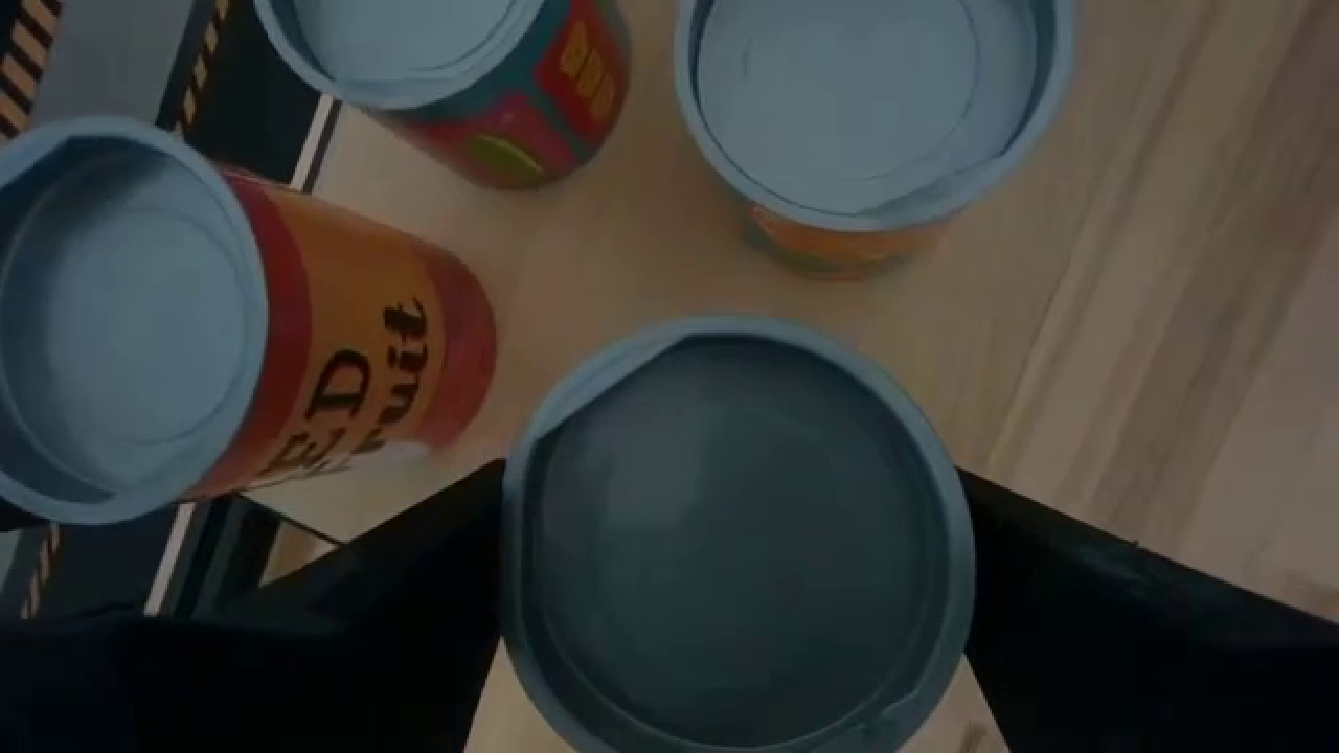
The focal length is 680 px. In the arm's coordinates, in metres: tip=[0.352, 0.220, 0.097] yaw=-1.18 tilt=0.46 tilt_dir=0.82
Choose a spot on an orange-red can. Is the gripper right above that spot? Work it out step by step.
Orange-red can: at (314, 358)
Where the gripper would land: (737, 500)
Gap right in the picture ≈ -0.066 m
Gap up in the picture ≈ 0.023 m
Picture right, in the arm's axes = (cos(yaw), sin(yaw)) = (cos(-1.18), sin(-1.18)) = (0.381, -0.925)
Picture up, in the arm's axes = (-sin(yaw), cos(yaw)) = (0.925, 0.381)
Move = gap right × picture right + gap up × picture up = -0.066 × (0.381, -0.925) + 0.023 × (0.925, 0.381) = (-0.004, 0.070) m
New position = tip + move = (0.352, 0.220) + (-0.004, 0.070) = (0.348, 0.290) m
Distance to move = √((-0.004)² + 0.070²) = 0.070 m
Lined up (within 0.02 m)? 0.070 ≥ 0.02, so no
